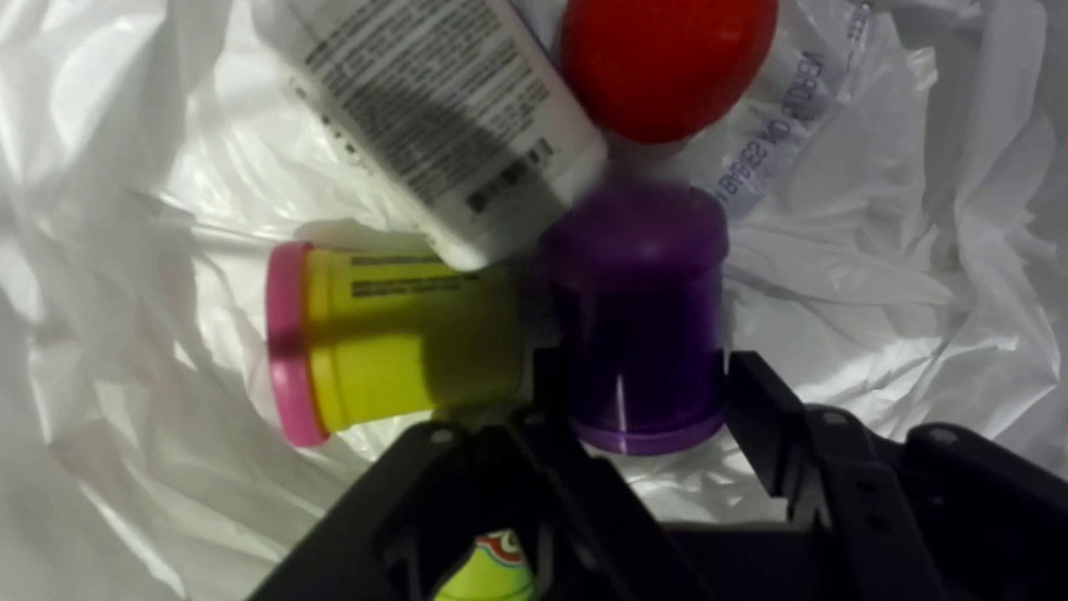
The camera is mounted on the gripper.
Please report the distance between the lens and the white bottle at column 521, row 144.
11.1 centimetres.
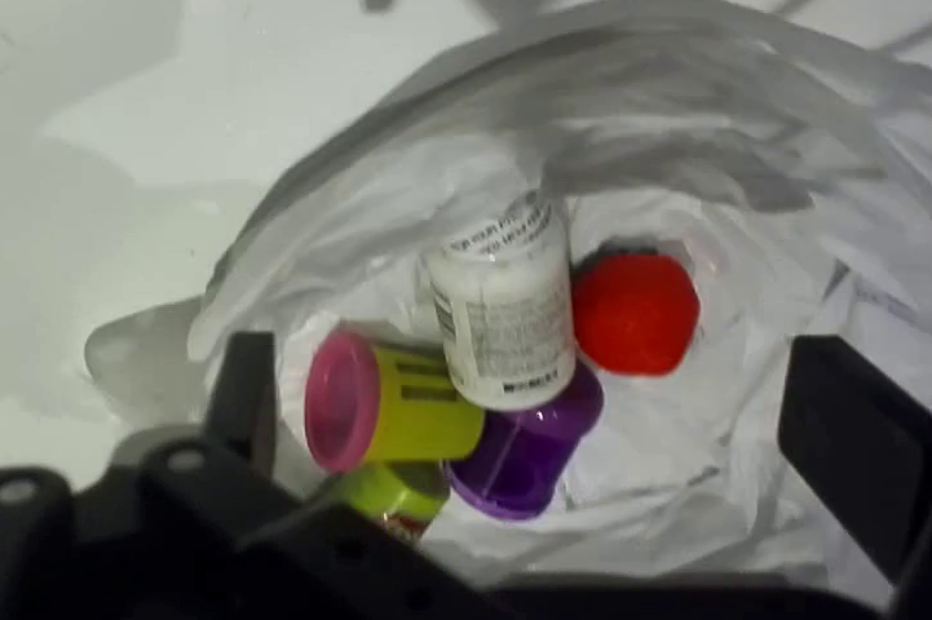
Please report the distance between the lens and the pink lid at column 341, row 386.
33.6 centimetres.
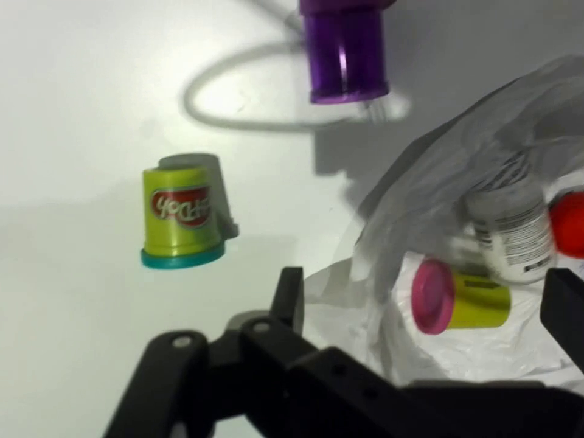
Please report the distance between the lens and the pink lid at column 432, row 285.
29.6 centimetres.
